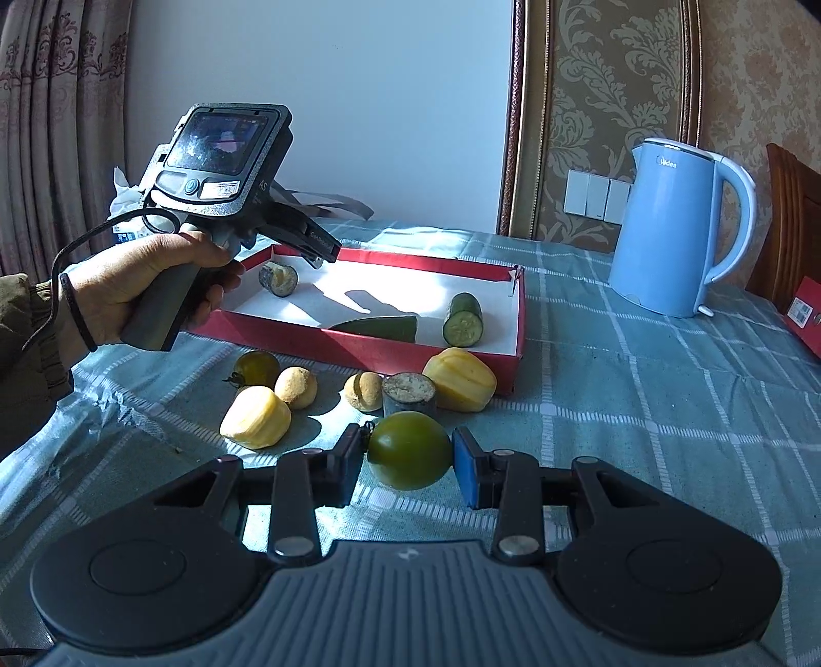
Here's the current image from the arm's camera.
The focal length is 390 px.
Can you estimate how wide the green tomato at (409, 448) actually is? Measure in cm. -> 2.9 cm
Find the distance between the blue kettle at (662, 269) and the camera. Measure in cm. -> 41.8 cm
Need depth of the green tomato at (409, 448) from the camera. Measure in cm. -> 12.4 cm
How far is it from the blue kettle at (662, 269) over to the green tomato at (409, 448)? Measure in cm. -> 46.5 cm
